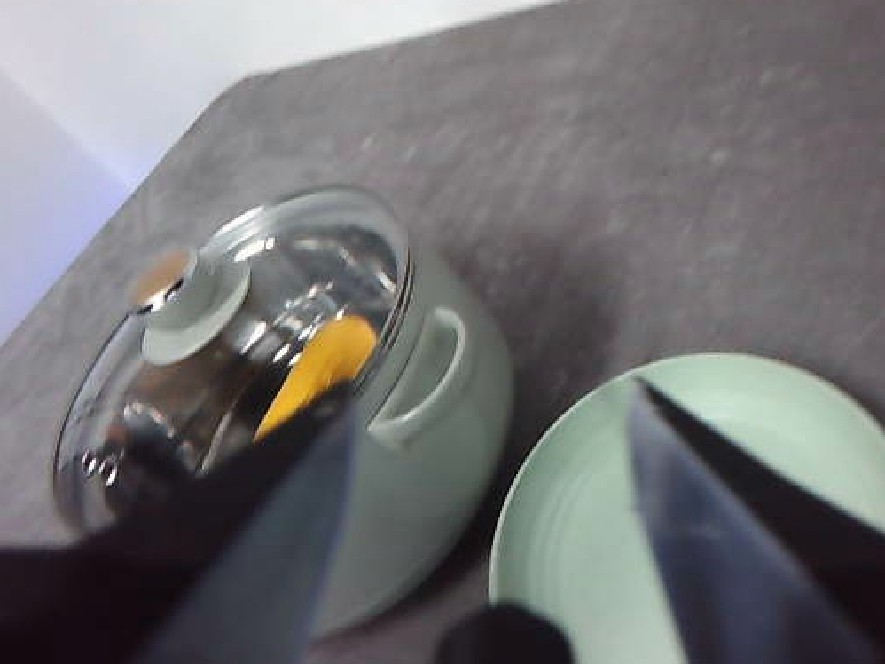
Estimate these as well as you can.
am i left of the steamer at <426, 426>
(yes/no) no
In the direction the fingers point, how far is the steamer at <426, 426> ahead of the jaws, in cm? 20.4 cm
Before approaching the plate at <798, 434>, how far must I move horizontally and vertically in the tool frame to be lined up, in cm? right 14.7 cm / down 15.2 cm
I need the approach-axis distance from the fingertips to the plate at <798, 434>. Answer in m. 0.211 m
